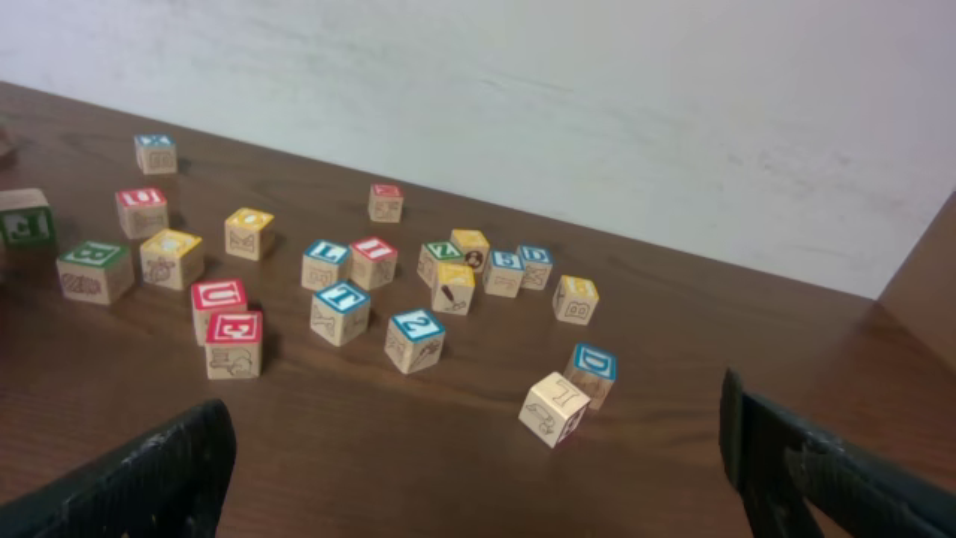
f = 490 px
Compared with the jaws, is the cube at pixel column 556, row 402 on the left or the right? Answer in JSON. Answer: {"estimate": "right"}
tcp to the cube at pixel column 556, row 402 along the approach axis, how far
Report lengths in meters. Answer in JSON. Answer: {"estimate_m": 0.173}
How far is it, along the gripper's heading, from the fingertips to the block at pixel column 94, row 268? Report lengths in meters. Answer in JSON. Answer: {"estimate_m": 0.209}
